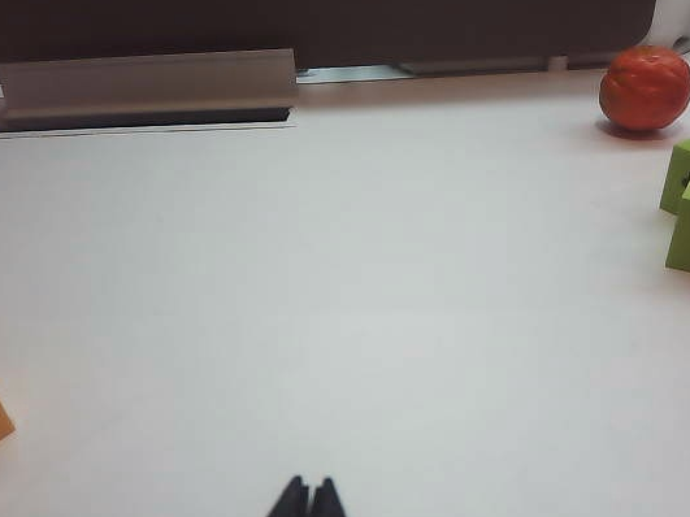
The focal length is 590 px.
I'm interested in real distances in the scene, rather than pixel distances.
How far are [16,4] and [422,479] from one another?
75.7 cm

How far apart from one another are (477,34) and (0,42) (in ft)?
1.938

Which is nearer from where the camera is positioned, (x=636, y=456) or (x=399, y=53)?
(x=636, y=456)

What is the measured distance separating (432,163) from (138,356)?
0.312 metres

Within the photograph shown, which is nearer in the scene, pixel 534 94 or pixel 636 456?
pixel 636 456

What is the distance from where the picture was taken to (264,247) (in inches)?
17.02

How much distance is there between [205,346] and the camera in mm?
342

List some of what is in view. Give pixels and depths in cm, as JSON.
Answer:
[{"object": "orange ball", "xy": [643, 88], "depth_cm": 51.9}]

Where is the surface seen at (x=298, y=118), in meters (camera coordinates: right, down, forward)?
(-0.052, -0.156, 0.665)

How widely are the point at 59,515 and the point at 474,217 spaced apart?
12.72 inches

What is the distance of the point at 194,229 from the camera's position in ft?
1.524

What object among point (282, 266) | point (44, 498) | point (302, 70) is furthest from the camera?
point (302, 70)

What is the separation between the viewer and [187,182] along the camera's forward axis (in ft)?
1.776

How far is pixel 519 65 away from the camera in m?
0.750

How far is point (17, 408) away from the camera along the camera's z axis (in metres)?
0.312

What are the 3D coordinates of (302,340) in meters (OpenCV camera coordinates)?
(-0.025, 0.047, 0.339)

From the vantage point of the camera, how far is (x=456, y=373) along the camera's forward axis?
30.5cm

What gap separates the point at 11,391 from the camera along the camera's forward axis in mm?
324
